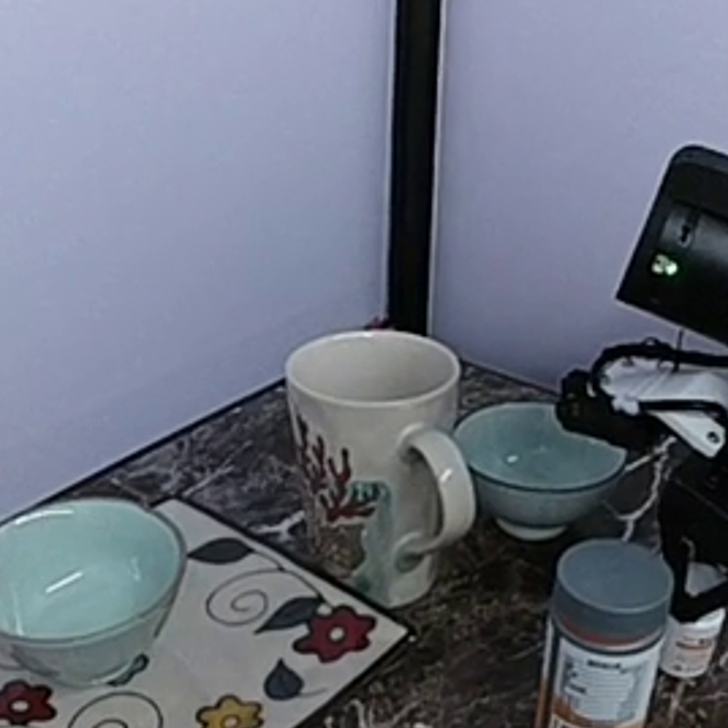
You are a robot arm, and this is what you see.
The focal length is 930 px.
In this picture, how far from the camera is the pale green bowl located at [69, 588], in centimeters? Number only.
46.2
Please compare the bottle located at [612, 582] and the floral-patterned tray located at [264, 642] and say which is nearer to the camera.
bottle
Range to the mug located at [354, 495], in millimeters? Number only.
482
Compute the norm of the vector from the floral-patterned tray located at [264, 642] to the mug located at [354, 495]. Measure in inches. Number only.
3.7
